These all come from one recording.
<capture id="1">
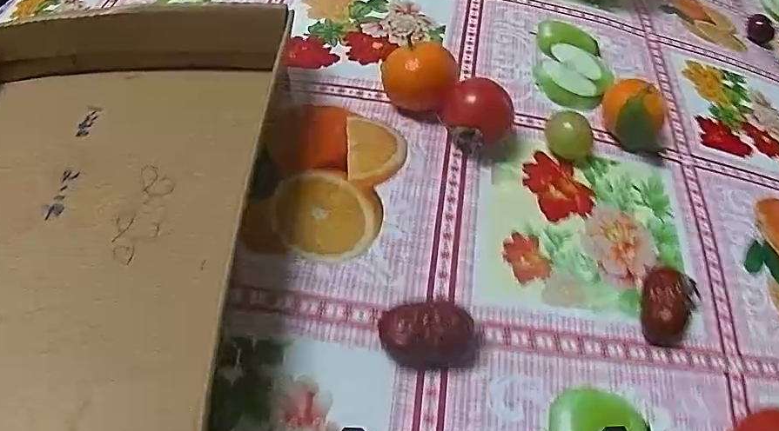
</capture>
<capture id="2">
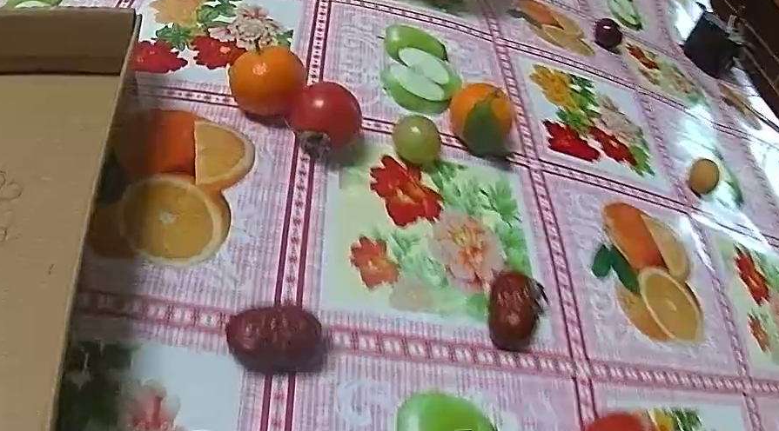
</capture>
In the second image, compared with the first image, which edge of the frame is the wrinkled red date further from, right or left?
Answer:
Right.
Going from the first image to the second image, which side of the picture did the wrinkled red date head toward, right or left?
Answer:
Left.
